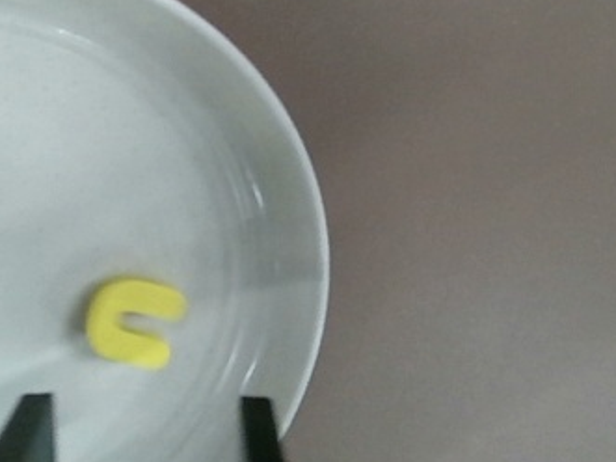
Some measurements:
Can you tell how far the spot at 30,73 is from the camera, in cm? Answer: about 15.6 cm
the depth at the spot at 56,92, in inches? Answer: about 6.4 in
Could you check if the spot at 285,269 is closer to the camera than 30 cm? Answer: yes
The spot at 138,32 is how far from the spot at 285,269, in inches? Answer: about 3.2 in
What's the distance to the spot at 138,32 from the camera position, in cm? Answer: about 15.7 cm
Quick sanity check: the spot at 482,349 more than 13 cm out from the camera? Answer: yes
